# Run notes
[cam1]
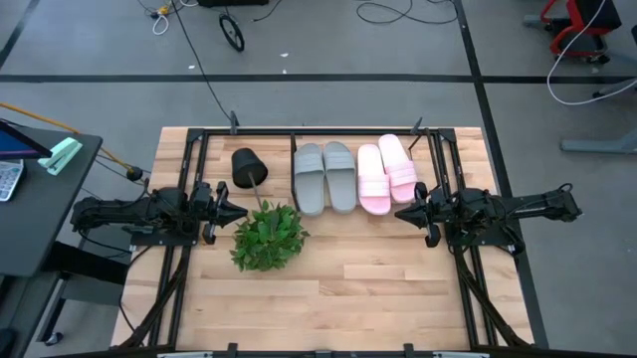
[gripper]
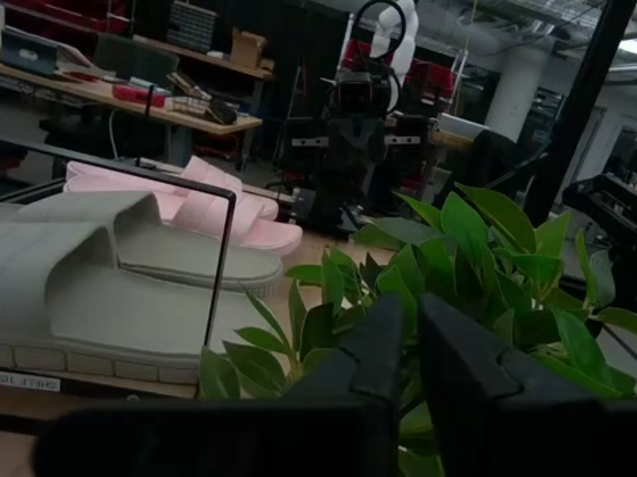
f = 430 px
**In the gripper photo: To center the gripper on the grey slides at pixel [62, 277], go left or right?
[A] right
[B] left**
B

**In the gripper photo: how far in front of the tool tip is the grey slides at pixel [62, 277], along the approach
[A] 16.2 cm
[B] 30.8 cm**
A

